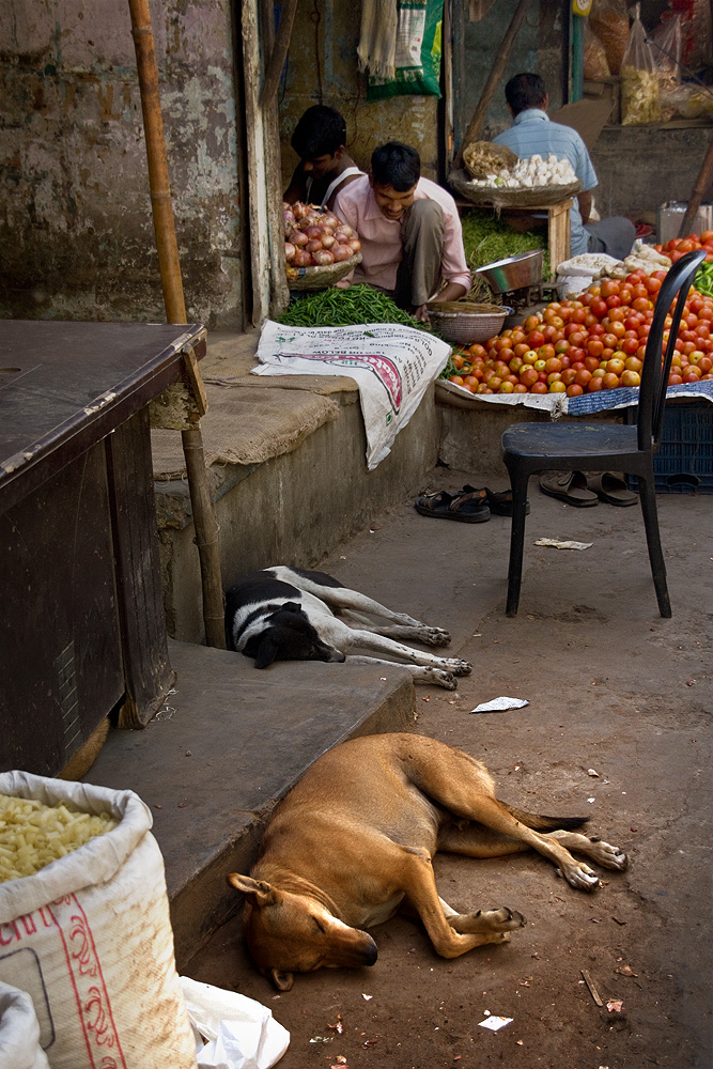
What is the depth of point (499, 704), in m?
4.045
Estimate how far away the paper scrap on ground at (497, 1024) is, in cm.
243.9
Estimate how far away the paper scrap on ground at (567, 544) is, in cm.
583.6
